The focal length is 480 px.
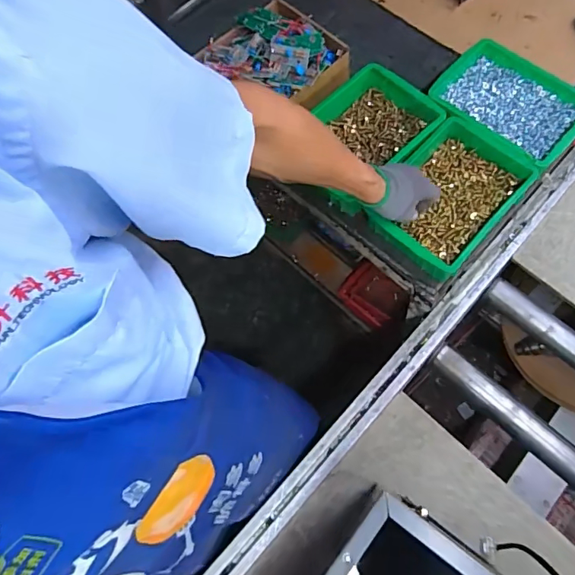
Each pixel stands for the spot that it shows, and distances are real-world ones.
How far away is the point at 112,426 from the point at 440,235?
1.855 ft

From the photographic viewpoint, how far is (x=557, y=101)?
75.0cm

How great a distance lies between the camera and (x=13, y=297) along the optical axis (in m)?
0.222

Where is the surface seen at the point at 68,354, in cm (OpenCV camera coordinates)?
(-10.0, 3.1, 24.8)

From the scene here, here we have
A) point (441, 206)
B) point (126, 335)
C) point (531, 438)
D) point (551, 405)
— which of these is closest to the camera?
point (126, 335)

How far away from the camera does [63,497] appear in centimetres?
28.8

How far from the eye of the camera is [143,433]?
316 millimetres

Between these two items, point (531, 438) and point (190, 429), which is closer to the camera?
point (190, 429)

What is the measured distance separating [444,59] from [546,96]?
0.215 meters

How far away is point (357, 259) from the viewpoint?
117.7 cm

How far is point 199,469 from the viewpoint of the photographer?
1.584ft

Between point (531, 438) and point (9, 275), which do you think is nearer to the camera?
point (9, 275)

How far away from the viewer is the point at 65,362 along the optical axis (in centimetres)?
25.0

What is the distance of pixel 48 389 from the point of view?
0.250 meters

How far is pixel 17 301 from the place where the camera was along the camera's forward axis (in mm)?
225

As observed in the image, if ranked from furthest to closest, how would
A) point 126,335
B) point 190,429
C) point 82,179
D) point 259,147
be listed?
1. point 259,147
2. point 190,429
3. point 126,335
4. point 82,179

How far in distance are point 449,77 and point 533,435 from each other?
24.17 inches

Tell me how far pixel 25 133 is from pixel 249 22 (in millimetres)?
797

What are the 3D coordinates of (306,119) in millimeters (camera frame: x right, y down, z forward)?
(21, -163, 451)

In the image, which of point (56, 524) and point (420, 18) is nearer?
point (56, 524)

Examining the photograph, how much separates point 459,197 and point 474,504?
45.5 cm

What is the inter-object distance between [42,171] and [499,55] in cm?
84.2

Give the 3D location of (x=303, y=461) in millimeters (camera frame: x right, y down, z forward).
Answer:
(29, 242, 691)
